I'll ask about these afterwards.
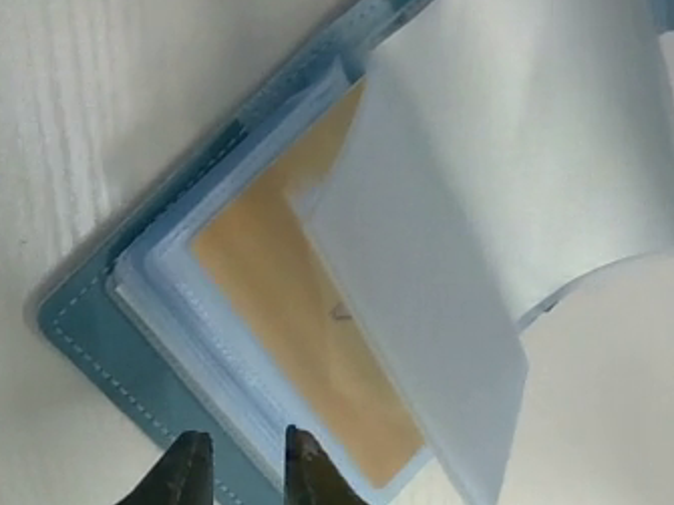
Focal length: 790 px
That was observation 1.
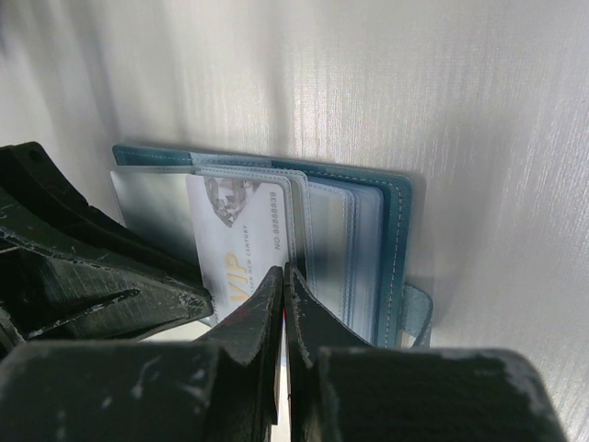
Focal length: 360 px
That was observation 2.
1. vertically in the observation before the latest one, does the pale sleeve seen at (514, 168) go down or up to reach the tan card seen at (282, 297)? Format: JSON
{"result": "down"}
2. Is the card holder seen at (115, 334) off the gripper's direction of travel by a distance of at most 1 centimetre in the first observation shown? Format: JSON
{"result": false}
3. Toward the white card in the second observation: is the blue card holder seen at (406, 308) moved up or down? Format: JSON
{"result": "up"}
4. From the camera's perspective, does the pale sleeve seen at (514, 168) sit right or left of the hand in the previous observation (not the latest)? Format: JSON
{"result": "right"}
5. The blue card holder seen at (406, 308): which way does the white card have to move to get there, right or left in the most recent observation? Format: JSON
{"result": "right"}
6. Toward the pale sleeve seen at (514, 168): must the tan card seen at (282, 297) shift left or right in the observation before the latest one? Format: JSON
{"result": "right"}
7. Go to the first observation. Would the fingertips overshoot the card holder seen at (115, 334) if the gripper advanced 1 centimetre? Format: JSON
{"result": false}
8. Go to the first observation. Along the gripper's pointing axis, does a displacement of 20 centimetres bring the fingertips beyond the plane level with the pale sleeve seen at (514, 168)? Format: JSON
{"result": true}
